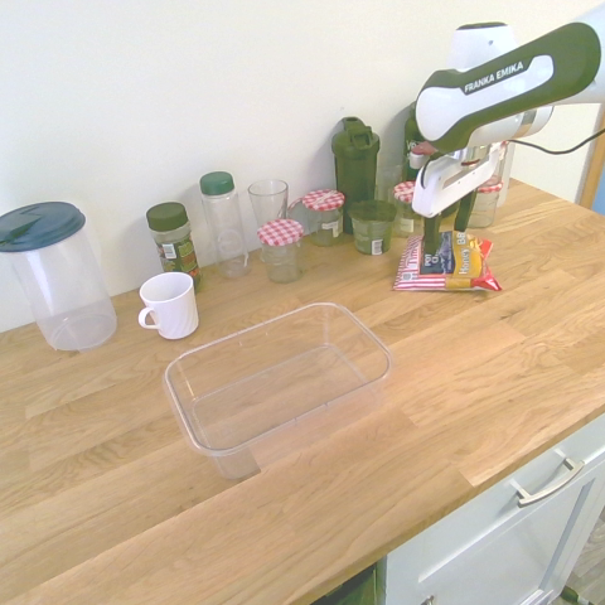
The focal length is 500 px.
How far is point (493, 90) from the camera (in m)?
0.521
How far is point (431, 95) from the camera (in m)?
0.596
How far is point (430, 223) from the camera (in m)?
0.810
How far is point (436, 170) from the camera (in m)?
0.724
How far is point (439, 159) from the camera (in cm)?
73.5
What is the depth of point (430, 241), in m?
0.837
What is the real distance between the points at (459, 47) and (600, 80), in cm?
26.7
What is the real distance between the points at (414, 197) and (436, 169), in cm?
5.3
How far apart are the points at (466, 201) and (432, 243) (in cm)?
10.1
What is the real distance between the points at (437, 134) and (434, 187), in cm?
13.0
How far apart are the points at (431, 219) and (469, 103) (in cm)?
26.4
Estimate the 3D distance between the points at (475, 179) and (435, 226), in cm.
10.3
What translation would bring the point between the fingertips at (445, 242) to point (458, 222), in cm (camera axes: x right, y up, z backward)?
2.5, 3.7, -1.0
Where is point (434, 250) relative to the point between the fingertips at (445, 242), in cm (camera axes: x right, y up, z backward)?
-2.9, -1.7, 3.7
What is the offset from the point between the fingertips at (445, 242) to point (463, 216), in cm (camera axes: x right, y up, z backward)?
3.0, 4.6, 0.4
